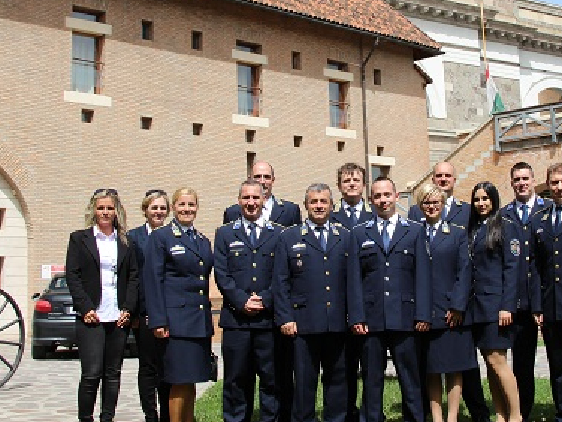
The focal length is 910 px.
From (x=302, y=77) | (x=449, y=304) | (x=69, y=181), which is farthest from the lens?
(x=302, y=77)

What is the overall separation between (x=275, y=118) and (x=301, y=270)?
18024 millimetres

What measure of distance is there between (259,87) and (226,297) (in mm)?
17888

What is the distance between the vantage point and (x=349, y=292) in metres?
7.53

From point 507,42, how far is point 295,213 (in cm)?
3600

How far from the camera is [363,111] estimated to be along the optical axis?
1081 inches

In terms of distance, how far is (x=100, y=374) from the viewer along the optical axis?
7983mm

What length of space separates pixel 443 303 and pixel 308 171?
61.2 feet

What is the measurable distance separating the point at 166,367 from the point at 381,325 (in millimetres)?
1762

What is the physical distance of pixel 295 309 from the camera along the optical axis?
25.2ft

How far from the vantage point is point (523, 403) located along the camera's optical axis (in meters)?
7.97

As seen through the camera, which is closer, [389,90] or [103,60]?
[103,60]

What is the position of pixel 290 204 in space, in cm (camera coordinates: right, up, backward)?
(10, 7, -900)

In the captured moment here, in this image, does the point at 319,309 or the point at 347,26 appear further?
the point at 347,26

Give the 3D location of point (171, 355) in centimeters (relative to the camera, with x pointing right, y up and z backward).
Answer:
(-87, -116, -754)

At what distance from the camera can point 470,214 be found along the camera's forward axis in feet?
25.6

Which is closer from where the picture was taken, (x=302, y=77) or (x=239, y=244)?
(x=239, y=244)

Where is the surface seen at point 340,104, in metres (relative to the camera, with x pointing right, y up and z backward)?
(1.77, 3.21, -27.19)

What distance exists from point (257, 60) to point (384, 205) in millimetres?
18139

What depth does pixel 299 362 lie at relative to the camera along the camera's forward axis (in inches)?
302

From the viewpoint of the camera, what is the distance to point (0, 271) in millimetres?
20684

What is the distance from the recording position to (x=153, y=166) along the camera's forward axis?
75.2ft

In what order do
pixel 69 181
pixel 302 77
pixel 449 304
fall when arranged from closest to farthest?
pixel 449 304 < pixel 69 181 < pixel 302 77
